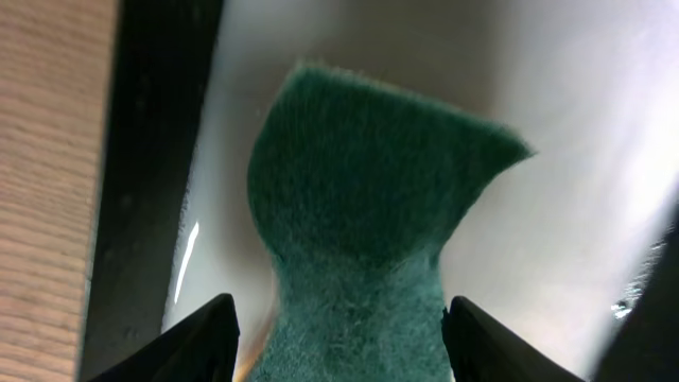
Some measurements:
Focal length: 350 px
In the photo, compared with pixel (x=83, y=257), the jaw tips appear lower.
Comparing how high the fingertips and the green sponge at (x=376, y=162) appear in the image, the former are lower.
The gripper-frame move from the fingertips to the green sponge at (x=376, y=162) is 0.010 m to the right, 0.040 m up and 0.011 m forward.
